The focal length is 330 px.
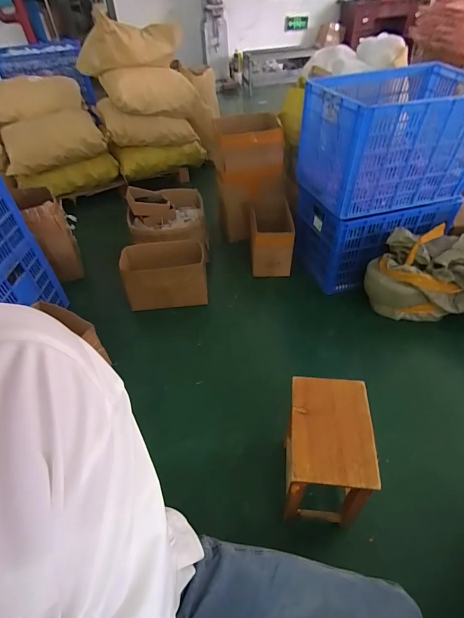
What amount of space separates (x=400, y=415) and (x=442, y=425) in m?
0.151

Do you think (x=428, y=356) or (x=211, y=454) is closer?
(x=211, y=454)

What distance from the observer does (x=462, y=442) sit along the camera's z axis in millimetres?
1164

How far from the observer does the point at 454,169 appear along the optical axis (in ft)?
4.862

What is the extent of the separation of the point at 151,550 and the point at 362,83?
1.829 meters

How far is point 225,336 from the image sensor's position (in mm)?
1547

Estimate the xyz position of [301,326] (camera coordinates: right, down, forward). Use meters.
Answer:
(0.329, 0.104, 1.585)

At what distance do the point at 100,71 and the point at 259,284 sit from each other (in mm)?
1581

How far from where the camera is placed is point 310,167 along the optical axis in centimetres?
165.7

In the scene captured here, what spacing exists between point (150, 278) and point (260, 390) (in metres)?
0.727

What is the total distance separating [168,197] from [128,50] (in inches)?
31.73

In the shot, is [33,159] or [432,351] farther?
[33,159]

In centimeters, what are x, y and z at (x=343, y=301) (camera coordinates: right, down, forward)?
(54.0, -1.0, 165.0)

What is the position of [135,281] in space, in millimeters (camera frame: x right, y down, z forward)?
(-442, -102, 1582)

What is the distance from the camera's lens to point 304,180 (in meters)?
1.719

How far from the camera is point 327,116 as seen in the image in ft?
4.688

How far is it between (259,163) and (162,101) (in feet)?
2.774

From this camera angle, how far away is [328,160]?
155.6 centimetres

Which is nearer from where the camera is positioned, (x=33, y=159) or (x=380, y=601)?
(x=380, y=601)

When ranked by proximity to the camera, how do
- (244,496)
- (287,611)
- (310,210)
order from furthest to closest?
(310,210) > (244,496) > (287,611)

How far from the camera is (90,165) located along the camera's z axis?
7.621ft

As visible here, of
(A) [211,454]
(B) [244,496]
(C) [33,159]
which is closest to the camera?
(B) [244,496]

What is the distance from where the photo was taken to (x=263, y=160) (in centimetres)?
189.1
